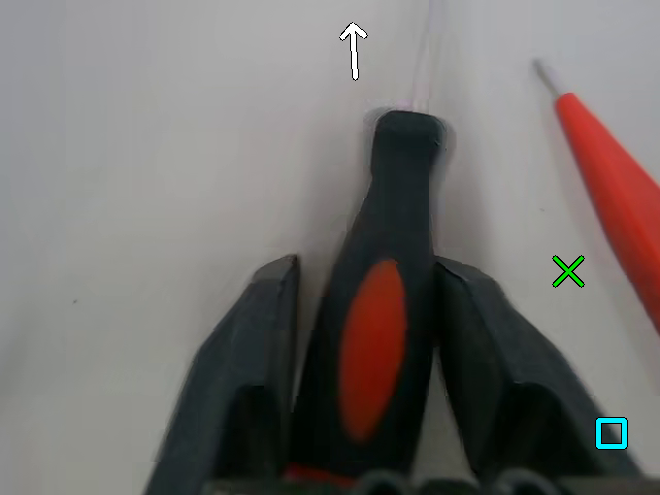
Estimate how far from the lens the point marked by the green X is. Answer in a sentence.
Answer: Relative to the camera, the point marked by the green X sits at a depth of 10.1 cm.
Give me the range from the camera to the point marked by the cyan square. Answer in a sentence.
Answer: The image puts the point marked by the cyan square at a depth of 5.8 cm.
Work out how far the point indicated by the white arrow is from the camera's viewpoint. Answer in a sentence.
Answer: The point indicated by the white arrow sits 14.0 cm from the camera.
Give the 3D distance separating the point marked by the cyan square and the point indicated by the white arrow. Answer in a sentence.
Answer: Taking depth into account, the point marked by the cyan square and the point indicated by the white arrow are 13.7 cm apart.
